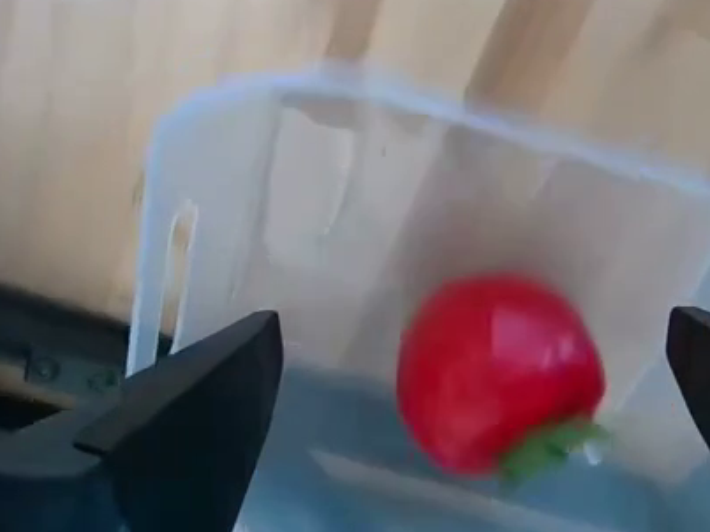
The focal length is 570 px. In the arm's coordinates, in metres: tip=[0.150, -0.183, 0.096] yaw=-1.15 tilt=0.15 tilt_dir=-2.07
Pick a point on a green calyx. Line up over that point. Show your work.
Green calyx: at (545, 448)
Where the gripper would land: (422, 162)
Offset right in the image ≈ 0.029 m
Offset up in the image ≈ -0.062 m
Image right, in the arm's axes = (cos(yaw), sin(yaw)) = (cos(-1.15), sin(-1.15)) = (0.408, -0.913)
Image up, in the arm's axes = (-sin(yaw), cos(yaw)) = (0.913, 0.408)
Move = offset right × image right + offset up × image up = 0.029 × (0.408, -0.913) + (-0.062) × (0.913, 0.408) = (-0.045, -0.052) m
Goal = tip + move = (0.150, -0.183) + (-0.045, -0.052) = (0.105, -0.235) m
Distance to move = √((-0.045)² + (-0.052)²) = 0.069 m
Lined up already (within 0.02 m)? 0.069 ≥ 0.02, so no
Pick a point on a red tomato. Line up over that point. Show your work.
Red tomato: at (502, 376)
Where the gripper would land: (422, 162)
Offset right in the image ≈ 0.017 m
Offset up in the image ≈ -0.044 m
Image right, in the arm's axes = (cos(yaw), sin(yaw)) = (cos(-1.15), sin(-1.15)) = (0.408, -0.913)
Image up, in the arm's axes = (-sin(yaw), cos(yaw)) = (0.913, 0.408)
Move = offset right × image right + offset up × image up = 0.017 × (0.408, -0.913) + (-0.044) × (0.913, 0.408) = (-0.033, -0.033) m
Goal = tip + move = (0.150, -0.183) + (-0.033, -0.033) = (0.117, -0.216) m
Distance to move = √((-0.033)² + (-0.033)²) = 0.047 m
Lined up already (within 0.02 m)? 0.047 ≥ 0.02, so no
